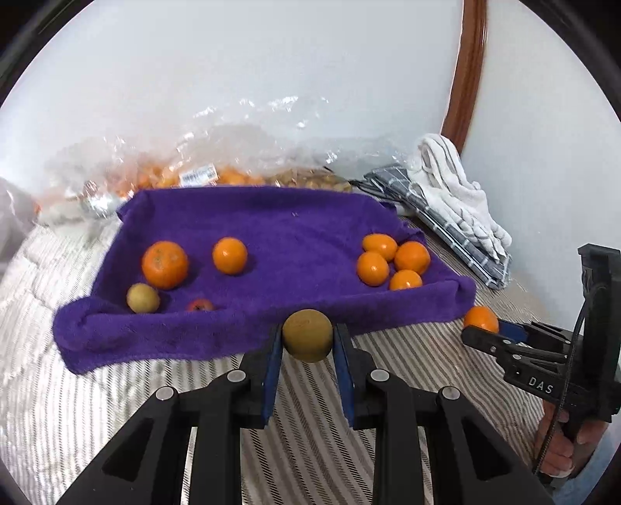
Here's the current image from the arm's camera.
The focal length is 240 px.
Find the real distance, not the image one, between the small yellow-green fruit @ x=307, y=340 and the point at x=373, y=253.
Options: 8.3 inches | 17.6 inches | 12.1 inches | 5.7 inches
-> 5.7 inches
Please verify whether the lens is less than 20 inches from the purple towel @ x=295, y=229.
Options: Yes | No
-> Yes
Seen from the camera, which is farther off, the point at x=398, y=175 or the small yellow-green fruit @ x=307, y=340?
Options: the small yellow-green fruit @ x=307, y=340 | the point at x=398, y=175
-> the point at x=398, y=175
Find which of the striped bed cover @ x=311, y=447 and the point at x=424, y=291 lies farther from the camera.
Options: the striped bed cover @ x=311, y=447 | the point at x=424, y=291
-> the point at x=424, y=291
